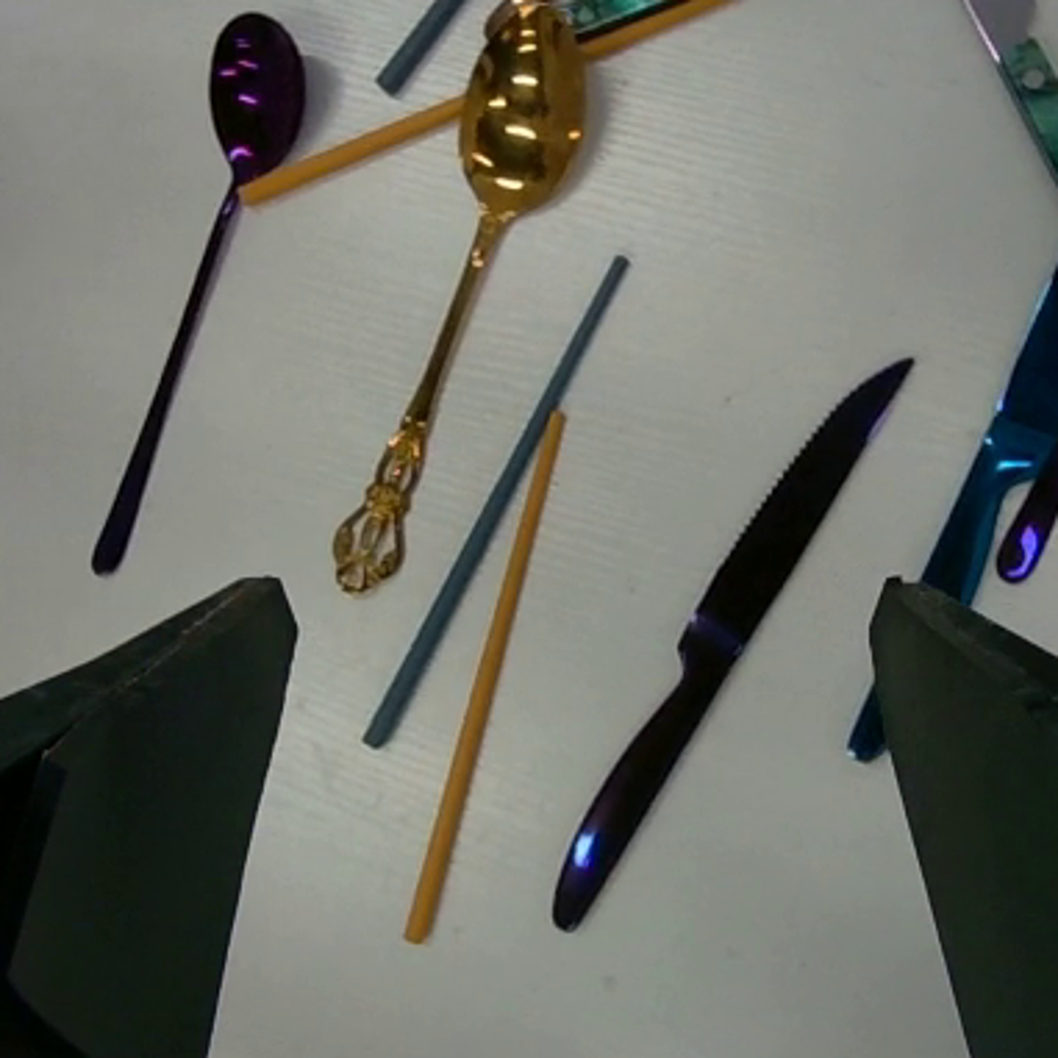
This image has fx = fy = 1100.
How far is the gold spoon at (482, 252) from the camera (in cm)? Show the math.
True span: about 19.2 cm
Endpoints: (386, 577), (555, 10)
Span in the image = sqrt((555 - 386)^2 + (577 - 10)^2) = 592 px
Depth = focal length * true span / span in the image = 1100 * 19.2 / 592 = 35.7 cm
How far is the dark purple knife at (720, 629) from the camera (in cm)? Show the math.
True span: about 20.0 cm
Endpoints: (553, 907), (871, 379)
Span in the image = sqrt((871 - 553)^2 + (907 - 379)^2) = 616 px
Depth = focal length * true span / span in the image = 1100 * 20.0 / 616 = 35.7 cm
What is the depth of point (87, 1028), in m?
0.090
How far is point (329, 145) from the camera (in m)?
0.384
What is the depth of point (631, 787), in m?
0.354
